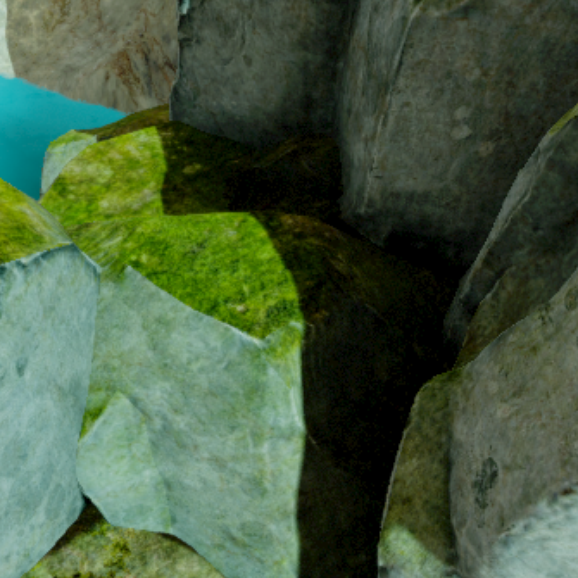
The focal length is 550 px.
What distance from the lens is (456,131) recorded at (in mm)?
5205

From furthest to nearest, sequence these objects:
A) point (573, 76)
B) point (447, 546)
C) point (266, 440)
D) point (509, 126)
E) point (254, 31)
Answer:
1. point (254, 31)
2. point (509, 126)
3. point (573, 76)
4. point (266, 440)
5. point (447, 546)

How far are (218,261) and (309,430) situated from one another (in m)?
1.47

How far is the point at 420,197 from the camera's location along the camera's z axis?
5.69 metres

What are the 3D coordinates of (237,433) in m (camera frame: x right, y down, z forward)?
(-0.37, 1.07, 4.02)

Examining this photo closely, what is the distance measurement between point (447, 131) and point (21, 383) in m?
4.15

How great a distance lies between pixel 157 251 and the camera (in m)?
4.30

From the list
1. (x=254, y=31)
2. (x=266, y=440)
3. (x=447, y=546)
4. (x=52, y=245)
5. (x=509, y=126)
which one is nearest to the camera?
(x=447, y=546)

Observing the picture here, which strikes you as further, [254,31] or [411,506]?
[254,31]

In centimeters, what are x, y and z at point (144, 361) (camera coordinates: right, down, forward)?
(-107, 55, 415)

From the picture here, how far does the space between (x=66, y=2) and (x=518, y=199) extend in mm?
28722

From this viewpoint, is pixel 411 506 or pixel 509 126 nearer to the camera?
pixel 411 506

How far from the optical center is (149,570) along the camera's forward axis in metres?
4.12

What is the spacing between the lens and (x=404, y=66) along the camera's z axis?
16.4 feet

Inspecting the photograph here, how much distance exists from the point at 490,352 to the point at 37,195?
26.2 metres

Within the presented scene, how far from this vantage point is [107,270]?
4270mm

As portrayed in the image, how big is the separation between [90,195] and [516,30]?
512 centimetres

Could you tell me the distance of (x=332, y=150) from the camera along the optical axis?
6.82 meters

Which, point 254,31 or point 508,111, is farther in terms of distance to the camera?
point 254,31

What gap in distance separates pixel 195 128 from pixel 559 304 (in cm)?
673

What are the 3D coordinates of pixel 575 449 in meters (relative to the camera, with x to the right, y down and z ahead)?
(1.20, 0.67, 2.21)

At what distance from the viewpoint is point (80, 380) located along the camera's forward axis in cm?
413

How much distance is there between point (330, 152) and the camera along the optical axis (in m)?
6.82
